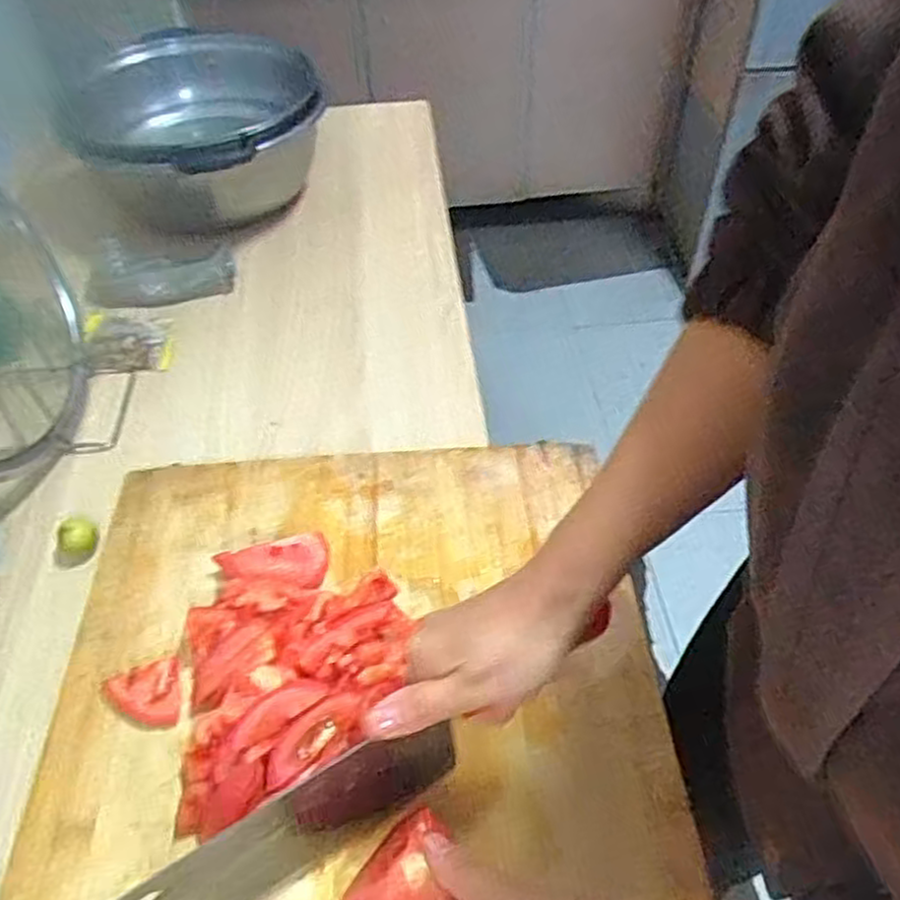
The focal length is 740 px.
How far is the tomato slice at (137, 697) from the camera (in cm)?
44.9
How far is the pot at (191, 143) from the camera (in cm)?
82.7
